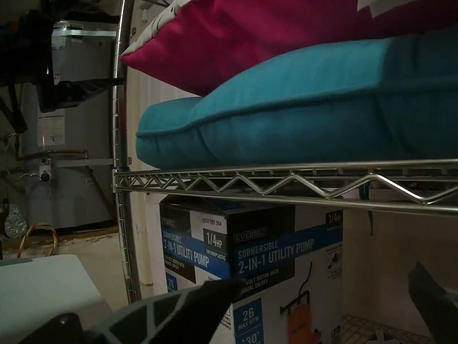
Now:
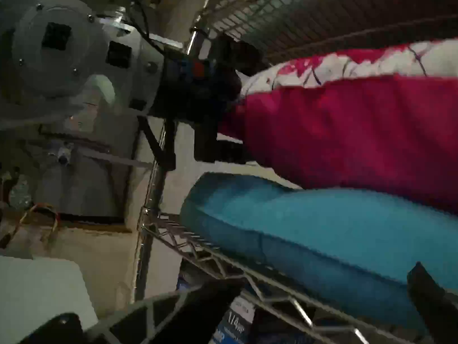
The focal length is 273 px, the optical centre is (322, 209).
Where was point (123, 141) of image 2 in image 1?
[95, 142]
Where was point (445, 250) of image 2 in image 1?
[351, 57]
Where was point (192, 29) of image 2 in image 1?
out of view
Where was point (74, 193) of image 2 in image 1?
[65, 206]
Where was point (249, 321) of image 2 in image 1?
[224, 232]
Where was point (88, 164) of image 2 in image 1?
[69, 175]
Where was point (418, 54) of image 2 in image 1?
out of view
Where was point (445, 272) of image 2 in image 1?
[352, 73]
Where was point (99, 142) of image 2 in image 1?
[75, 151]
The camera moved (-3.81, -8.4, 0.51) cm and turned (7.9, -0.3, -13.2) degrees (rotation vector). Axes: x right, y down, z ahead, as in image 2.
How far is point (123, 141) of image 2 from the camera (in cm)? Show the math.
In image 1: (95, 142)
Lens distortion: too large to triangulate
Depth: about 173.1 cm
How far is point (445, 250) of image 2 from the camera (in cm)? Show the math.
In image 1: (351, 57)
Lens distortion: too large to triangulate
Depth: about 15.7 cm
